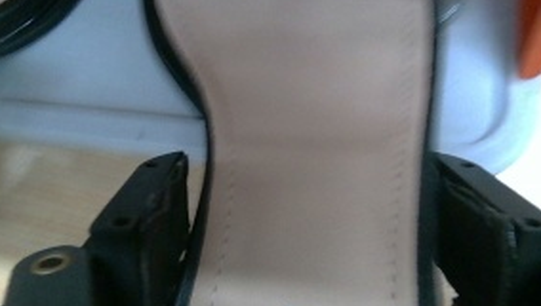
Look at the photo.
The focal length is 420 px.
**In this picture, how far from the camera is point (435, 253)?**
3.5 in

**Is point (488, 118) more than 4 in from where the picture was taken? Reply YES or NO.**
YES

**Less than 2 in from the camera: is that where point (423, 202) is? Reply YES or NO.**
NO

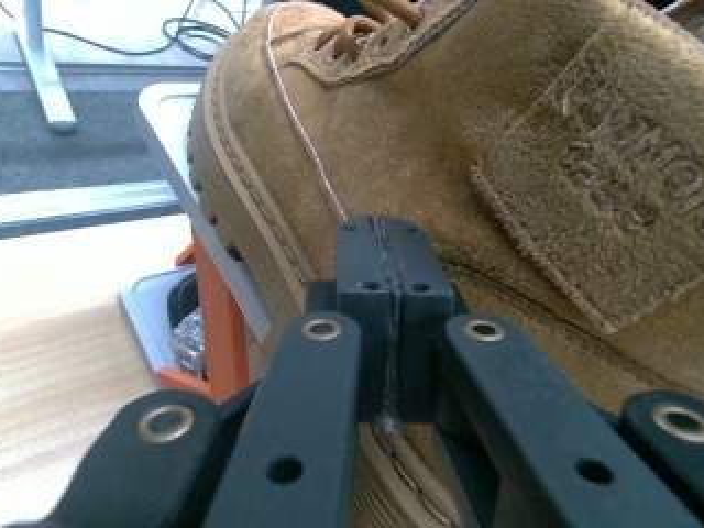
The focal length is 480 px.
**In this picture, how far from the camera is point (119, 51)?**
62.2 in

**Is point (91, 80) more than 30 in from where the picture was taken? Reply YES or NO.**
YES

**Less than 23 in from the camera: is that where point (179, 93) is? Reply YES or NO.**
YES

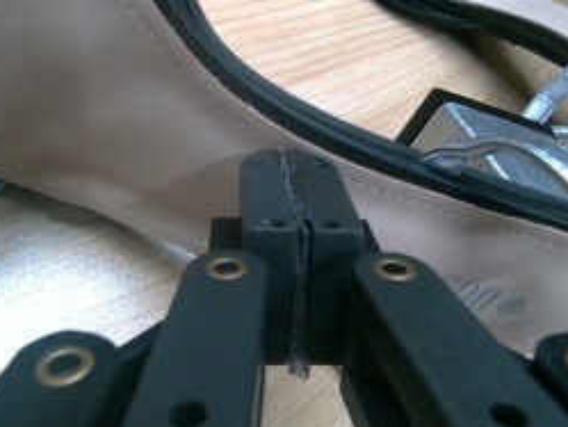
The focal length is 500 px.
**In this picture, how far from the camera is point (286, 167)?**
4.1 in

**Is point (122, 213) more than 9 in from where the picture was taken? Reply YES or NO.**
NO

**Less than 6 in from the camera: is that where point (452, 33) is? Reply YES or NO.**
NO

